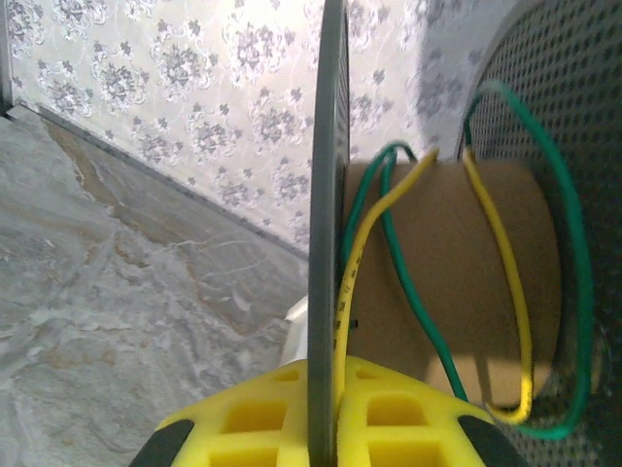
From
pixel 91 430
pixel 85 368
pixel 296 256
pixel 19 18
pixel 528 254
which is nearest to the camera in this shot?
pixel 528 254

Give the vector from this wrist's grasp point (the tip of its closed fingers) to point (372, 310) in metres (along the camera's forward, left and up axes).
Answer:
(0.019, -0.015, 0.012)

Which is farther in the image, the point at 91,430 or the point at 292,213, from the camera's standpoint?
the point at 292,213

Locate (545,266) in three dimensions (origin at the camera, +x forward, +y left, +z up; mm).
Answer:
(104, -63, -9)

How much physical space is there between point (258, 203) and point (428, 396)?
1.546 feet

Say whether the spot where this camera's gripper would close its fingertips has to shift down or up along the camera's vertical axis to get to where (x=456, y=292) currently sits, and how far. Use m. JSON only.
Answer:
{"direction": "up", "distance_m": 0.018}

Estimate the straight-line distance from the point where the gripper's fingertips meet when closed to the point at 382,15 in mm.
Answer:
333

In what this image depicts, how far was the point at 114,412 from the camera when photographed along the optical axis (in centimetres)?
34.9

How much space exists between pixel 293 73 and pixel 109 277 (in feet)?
0.95

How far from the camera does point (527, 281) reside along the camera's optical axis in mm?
106

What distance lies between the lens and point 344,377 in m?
0.08

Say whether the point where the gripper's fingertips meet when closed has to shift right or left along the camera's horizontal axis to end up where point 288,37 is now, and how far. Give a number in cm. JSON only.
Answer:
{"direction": "left", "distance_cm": 2.7}

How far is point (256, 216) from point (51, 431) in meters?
0.33

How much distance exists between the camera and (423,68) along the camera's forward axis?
0.36 metres

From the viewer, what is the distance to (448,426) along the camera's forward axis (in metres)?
0.06

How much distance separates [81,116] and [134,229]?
0.16 metres

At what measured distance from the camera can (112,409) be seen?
0.35m

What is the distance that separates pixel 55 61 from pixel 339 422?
20.59 inches

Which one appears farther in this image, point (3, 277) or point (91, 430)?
point (3, 277)

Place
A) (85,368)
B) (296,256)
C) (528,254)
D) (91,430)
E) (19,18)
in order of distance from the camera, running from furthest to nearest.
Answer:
1. (296,256)
2. (19,18)
3. (85,368)
4. (91,430)
5. (528,254)

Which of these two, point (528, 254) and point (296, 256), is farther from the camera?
point (296, 256)

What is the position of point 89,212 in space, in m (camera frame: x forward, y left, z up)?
(0.437, 0.261, 0.025)

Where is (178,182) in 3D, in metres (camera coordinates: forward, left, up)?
(0.522, 0.189, 0.071)

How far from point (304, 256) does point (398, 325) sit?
461 mm

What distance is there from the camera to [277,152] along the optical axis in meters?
0.46

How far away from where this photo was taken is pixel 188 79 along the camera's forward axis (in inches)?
16.18

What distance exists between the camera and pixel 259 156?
466 mm
